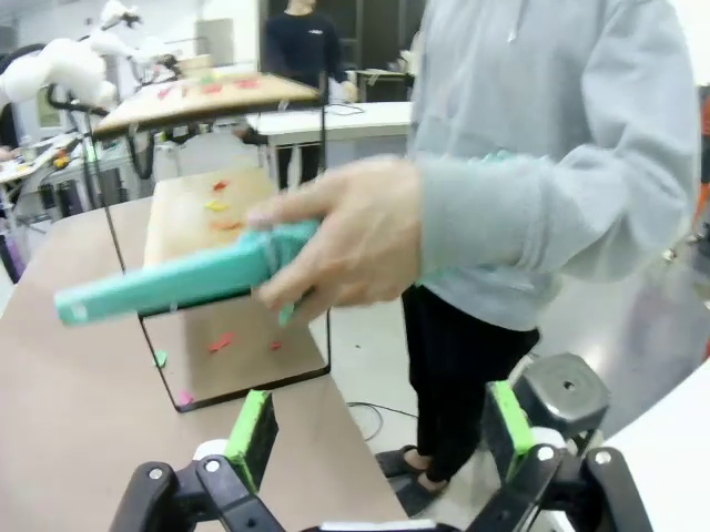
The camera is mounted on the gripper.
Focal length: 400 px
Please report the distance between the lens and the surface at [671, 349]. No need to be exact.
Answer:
171 cm
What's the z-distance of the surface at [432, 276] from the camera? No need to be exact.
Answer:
65 cm
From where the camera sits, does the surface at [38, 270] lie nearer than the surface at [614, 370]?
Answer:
yes
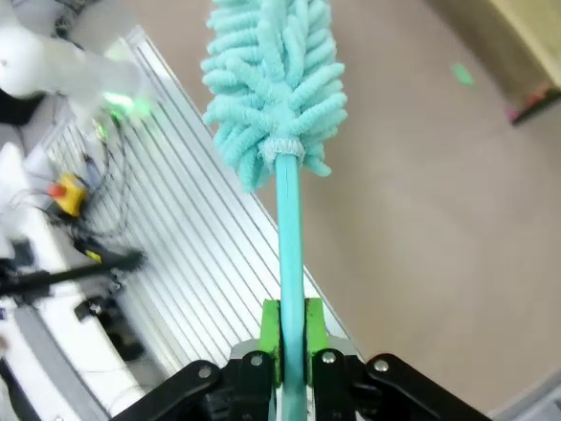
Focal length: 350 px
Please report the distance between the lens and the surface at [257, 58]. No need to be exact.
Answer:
14 cm
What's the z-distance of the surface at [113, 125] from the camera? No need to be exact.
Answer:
72 cm
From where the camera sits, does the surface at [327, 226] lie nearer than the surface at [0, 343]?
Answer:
yes
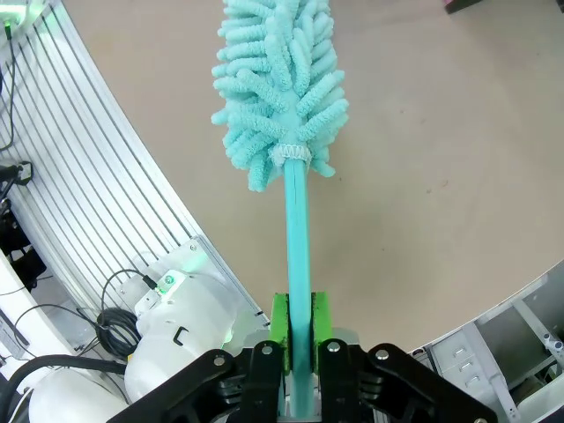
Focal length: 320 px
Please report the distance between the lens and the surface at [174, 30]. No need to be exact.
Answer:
31 cm
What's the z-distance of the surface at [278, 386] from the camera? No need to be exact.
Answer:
9 cm
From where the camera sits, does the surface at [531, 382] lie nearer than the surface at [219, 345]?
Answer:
no
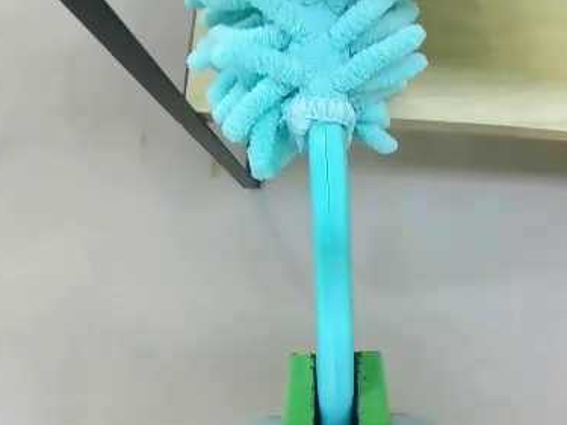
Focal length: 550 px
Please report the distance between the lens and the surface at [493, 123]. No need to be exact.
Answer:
21 cm
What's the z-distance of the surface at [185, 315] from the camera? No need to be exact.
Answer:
38 cm
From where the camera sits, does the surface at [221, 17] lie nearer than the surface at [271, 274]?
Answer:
yes
